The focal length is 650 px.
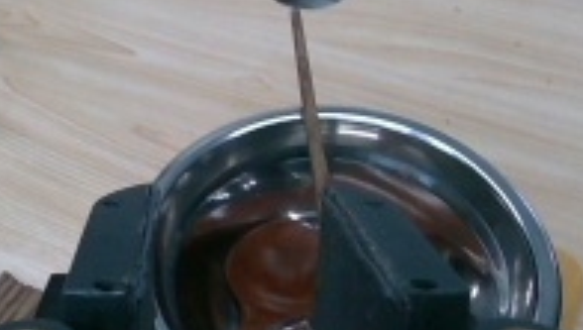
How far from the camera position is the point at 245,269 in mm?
235

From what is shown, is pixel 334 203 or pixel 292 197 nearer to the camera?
pixel 334 203

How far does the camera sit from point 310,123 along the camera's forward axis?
0.816ft

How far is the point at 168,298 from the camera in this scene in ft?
0.685

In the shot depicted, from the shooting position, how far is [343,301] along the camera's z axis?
9.2 cm

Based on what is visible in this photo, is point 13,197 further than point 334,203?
Yes

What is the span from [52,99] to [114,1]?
0.319ft

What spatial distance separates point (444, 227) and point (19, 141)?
0.207m

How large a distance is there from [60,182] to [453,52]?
0.220 m

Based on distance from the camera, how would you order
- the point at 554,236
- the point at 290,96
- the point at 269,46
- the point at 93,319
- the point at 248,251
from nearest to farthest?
the point at 93,319 → the point at 248,251 → the point at 554,236 → the point at 290,96 → the point at 269,46

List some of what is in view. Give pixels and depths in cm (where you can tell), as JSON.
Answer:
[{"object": "bowl", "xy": [447, 197], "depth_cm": 25.0}, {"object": "chopstick", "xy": [307, 93]}]

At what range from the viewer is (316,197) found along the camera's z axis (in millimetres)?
253

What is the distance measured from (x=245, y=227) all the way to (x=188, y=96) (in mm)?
111

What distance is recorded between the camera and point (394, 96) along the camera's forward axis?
34.6 centimetres

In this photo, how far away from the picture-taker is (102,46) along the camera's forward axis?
0.371m

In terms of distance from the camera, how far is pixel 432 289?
7.7 cm

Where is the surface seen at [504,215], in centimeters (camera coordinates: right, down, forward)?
(7.0, 1.7, 23.2)

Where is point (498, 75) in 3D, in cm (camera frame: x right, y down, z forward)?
(10.4, -4.6, 35.9)
